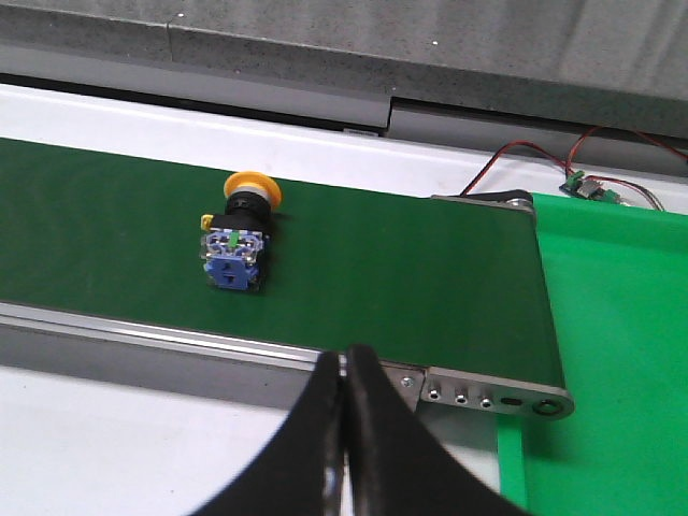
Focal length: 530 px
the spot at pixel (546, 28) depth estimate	22.9 inches
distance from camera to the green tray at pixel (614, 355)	15.2 inches
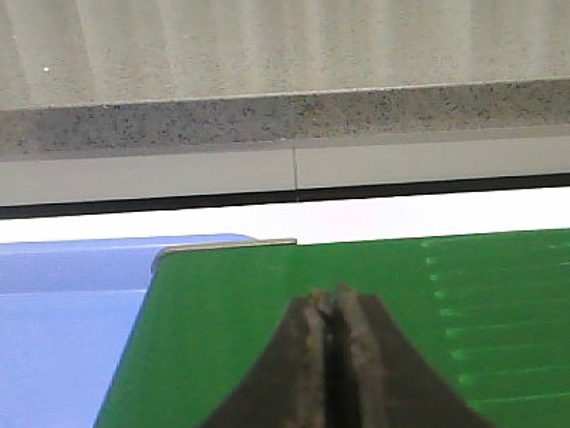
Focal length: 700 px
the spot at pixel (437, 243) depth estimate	14.5 inches
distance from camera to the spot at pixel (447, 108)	20.9 inches
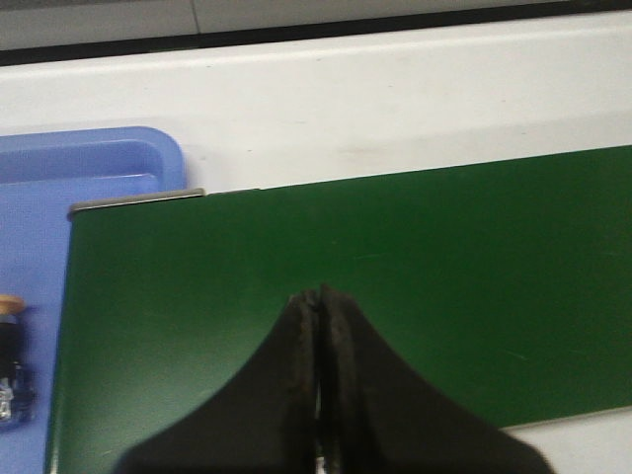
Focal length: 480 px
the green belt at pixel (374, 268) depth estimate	10.5 inches
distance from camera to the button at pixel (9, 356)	11.1 inches
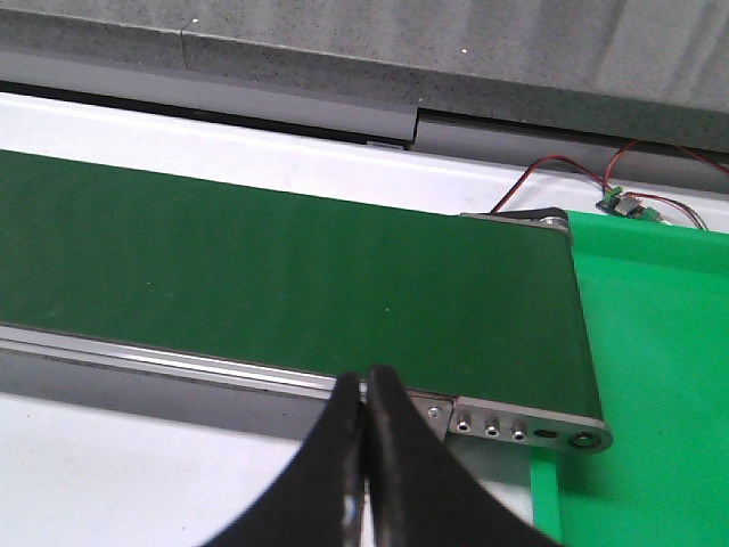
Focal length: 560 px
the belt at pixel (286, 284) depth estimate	13.3 inches
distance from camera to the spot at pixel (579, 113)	19.9 inches
